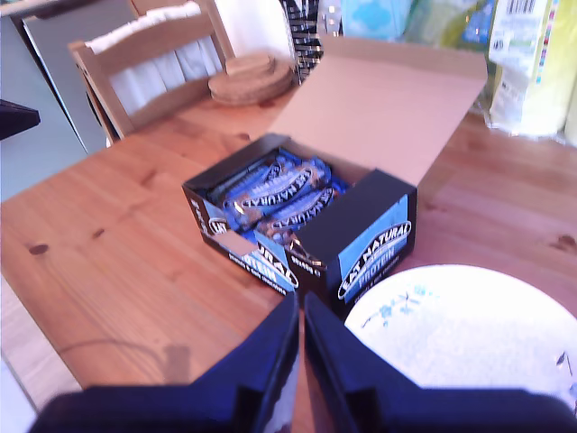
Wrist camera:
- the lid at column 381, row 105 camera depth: 47.6 centimeters
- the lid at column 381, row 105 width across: 15.3 centimeters
